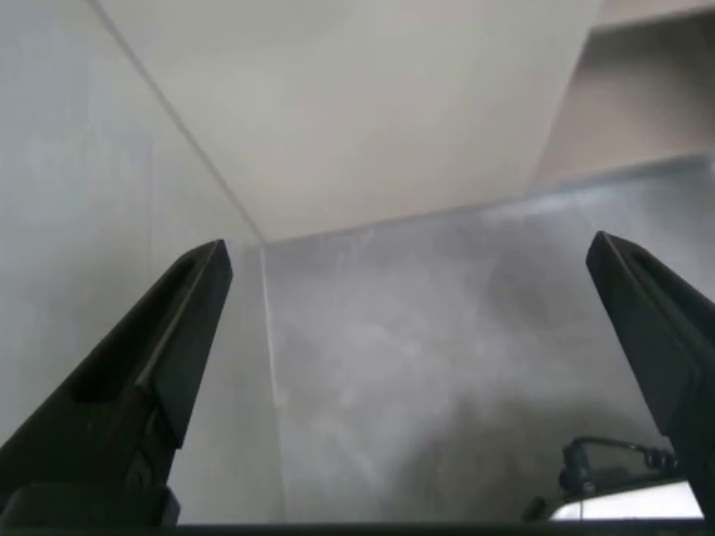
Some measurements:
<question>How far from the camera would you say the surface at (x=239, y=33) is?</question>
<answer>~37 centimetres.</answer>
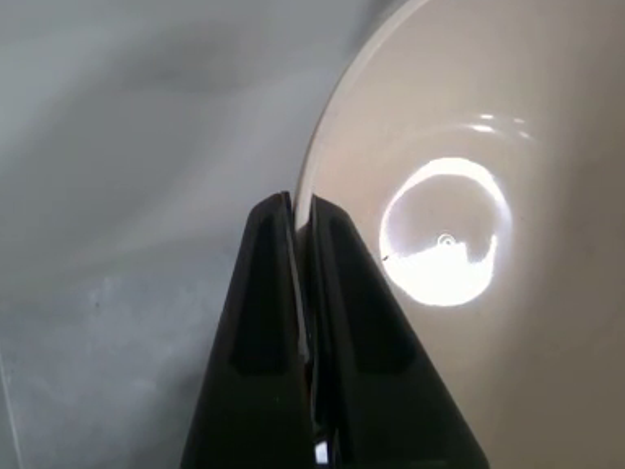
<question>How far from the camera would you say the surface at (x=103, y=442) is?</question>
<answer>~64 centimetres.</answer>
